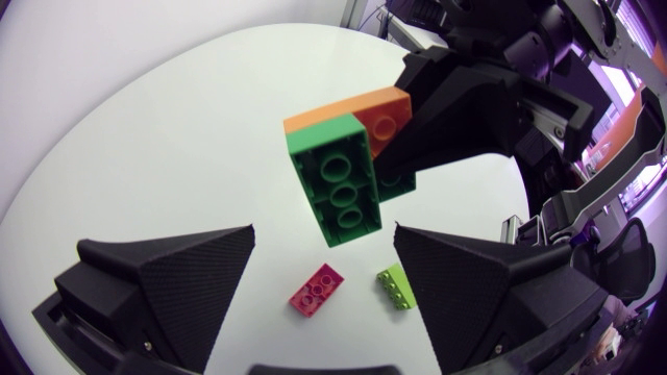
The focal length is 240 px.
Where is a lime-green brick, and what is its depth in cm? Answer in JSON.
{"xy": [392, 276], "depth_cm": 26.0}
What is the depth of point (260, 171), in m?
0.35
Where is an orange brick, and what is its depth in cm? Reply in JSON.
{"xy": [380, 108], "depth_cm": 10.7}
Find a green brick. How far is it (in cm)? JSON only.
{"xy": [327, 146], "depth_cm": 9.8}
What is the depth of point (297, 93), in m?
0.47
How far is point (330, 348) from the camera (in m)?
0.22
